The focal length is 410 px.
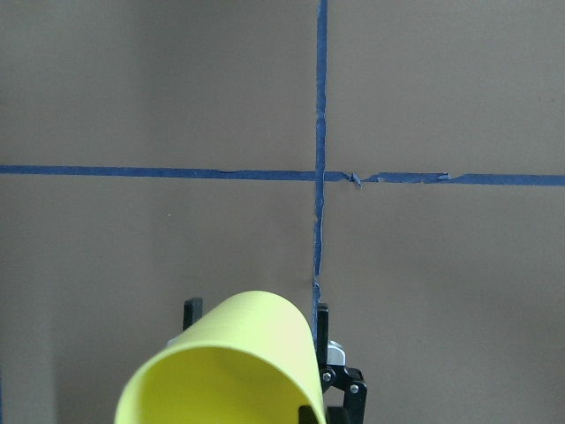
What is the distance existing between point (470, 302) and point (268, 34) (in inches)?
13.29

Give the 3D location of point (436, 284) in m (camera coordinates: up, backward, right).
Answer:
(-0.074, -0.409, 0.153)

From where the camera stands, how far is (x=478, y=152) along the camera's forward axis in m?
0.392

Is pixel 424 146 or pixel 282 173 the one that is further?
pixel 282 173

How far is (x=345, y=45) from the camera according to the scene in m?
0.404

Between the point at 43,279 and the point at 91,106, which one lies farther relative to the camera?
the point at 43,279

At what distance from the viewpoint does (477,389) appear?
16.18 inches

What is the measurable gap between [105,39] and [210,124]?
15.2 centimetres

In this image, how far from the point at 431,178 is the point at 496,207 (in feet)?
0.219

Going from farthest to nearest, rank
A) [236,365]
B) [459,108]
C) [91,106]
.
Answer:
[91,106]
[459,108]
[236,365]

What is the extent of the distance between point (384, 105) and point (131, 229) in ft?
0.998

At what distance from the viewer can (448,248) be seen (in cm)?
40.4

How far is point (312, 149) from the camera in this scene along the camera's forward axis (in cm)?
41.9

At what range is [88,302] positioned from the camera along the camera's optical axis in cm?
48.0

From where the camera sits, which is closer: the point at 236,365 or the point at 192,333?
the point at 192,333

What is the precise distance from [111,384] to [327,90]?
41.7 cm

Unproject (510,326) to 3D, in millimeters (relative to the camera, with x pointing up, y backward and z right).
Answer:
(-114, -400, 223)

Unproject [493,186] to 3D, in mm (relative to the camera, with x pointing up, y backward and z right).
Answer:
(23, -392, 202)

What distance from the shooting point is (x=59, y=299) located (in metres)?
0.487

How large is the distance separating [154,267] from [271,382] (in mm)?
293

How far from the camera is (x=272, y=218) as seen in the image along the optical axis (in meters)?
0.433

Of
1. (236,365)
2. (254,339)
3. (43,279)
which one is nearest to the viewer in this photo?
(254,339)

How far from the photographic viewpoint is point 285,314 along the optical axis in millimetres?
203
